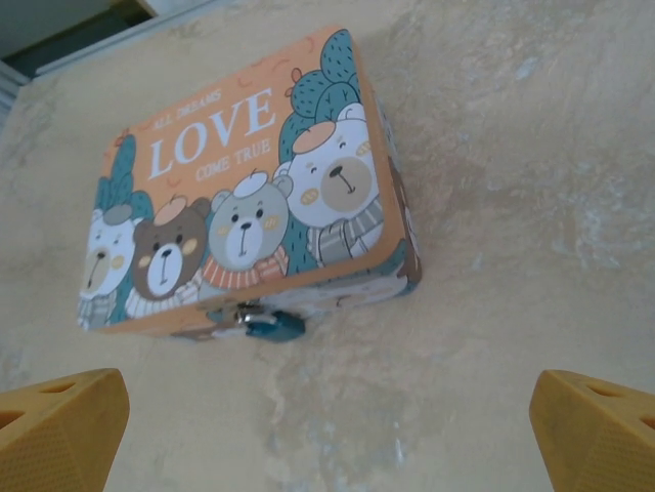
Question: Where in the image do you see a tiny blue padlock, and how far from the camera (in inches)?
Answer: [271, 325], 8.4 in

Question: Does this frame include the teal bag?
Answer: no

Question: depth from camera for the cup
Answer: The camera can't see the cup from here.

